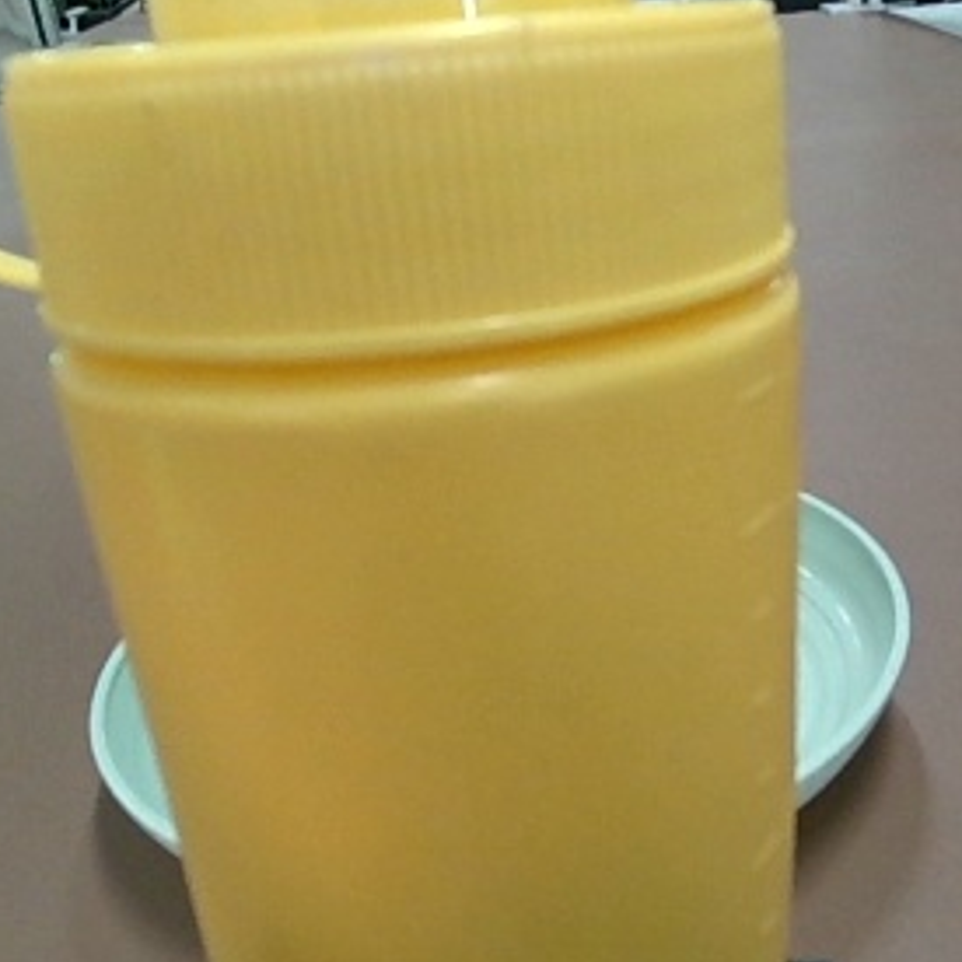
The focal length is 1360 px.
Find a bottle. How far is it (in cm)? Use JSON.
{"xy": [435, 568], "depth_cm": 8.0}
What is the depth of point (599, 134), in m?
0.075
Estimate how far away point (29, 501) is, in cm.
50.2
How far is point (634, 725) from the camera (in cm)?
8.8
